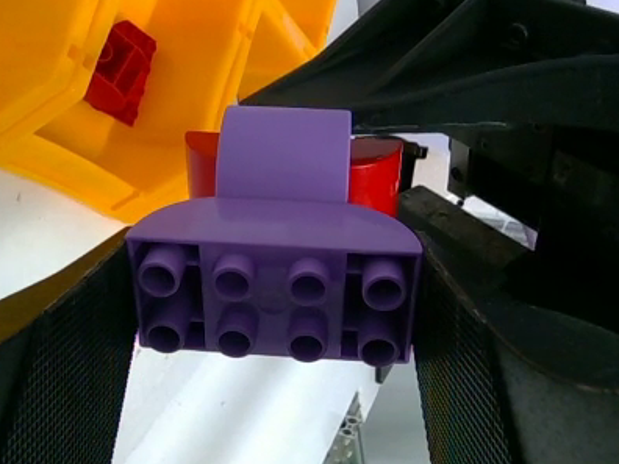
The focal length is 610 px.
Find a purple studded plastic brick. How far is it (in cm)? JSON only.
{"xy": [279, 153], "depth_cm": 14.6}
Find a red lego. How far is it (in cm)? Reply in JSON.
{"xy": [116, 89], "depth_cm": 37.0}
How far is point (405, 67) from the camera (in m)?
0.164
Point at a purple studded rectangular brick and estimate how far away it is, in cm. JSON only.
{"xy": [310, 281], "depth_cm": 12.7}
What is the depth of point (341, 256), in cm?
12.4
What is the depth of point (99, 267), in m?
0.114
